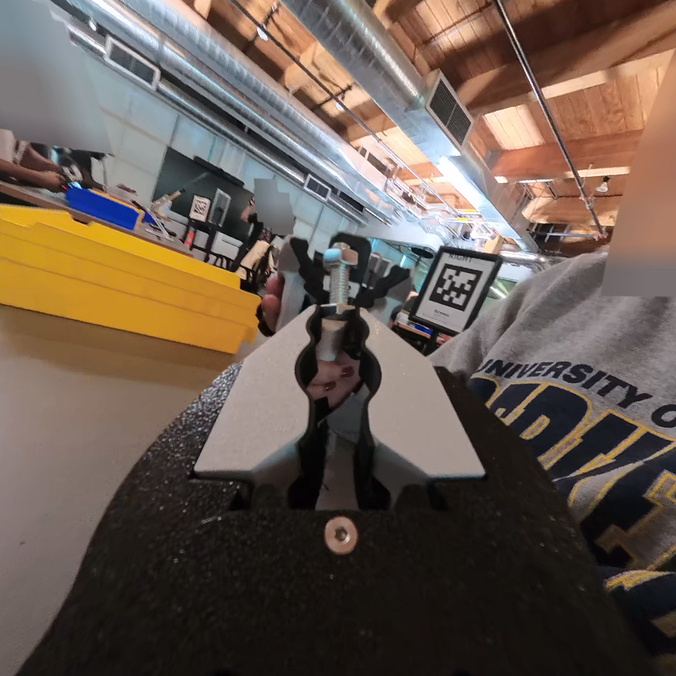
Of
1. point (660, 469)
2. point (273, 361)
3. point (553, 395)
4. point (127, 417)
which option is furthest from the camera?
point (553, 395)

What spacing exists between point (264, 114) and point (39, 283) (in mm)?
5636

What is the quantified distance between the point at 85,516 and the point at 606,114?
4608 millimetres

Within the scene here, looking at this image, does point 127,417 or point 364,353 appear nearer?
point 364,353

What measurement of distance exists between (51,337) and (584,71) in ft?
11.933

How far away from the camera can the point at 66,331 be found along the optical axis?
1.031ft

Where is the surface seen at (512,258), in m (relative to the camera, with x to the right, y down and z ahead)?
(3.055, -1.399, 4.976)

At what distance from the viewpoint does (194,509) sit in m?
0.057

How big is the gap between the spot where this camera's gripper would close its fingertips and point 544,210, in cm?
569.8

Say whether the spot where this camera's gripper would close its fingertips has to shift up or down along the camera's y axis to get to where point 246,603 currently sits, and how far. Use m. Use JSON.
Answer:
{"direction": "down", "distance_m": 0.055}

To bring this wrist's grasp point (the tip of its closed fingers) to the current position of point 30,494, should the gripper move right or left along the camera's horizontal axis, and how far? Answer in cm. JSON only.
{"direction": "left", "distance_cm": 16.0}

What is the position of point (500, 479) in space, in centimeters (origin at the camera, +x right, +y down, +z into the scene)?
(3.6, 3.1, 6.2)

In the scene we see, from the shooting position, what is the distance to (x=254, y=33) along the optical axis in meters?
3.743

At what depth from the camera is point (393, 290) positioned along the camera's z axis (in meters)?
0.175

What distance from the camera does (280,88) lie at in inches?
157.51

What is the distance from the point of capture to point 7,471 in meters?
0.154

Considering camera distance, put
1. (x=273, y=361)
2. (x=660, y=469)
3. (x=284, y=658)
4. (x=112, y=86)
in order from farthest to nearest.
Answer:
(x=112, y=86), (x=660, y=469), (x=273, y=361), (x=284, y=658)

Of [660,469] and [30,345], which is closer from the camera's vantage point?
[660,469]

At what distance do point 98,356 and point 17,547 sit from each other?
0.210 meters

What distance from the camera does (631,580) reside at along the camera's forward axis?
164mm

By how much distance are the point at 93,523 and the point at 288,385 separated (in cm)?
15.1

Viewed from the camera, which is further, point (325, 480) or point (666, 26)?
point (666, 26)

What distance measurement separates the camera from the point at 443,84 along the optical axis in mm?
2586

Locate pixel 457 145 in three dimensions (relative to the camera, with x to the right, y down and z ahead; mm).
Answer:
(1210, -1953, 2878)

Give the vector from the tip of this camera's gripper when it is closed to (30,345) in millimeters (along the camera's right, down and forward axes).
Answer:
(-288, 23, 113)

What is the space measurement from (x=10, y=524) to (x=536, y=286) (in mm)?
478

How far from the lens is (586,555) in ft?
0.167
